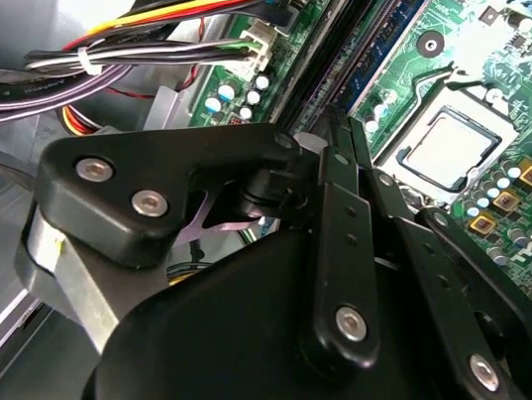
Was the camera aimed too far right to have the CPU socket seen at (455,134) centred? no
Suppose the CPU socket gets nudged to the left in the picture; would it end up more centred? yes
